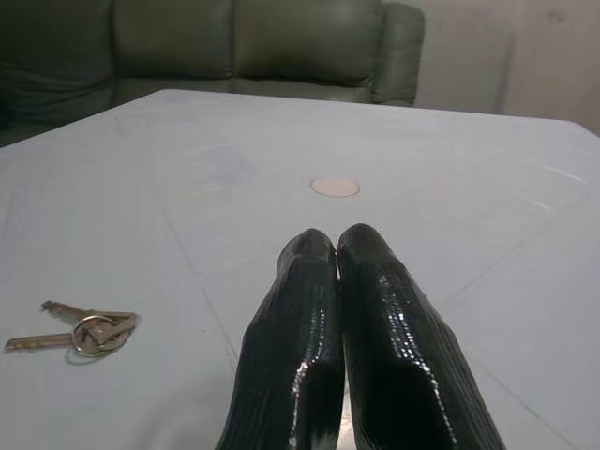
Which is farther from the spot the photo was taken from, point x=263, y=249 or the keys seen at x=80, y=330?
point x=263, y=249
